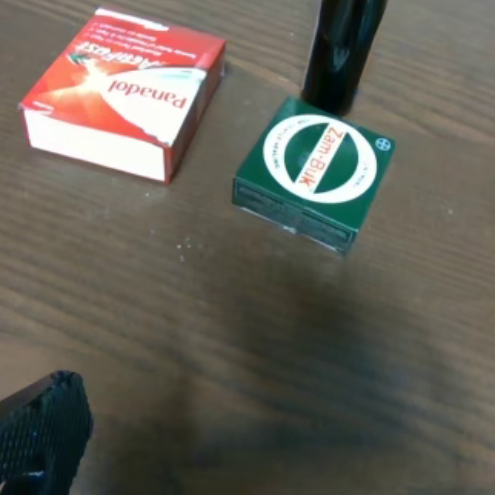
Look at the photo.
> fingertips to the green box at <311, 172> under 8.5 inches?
Yep
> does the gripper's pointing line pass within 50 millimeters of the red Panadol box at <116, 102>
Nope
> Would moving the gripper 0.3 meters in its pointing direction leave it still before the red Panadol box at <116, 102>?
Nope
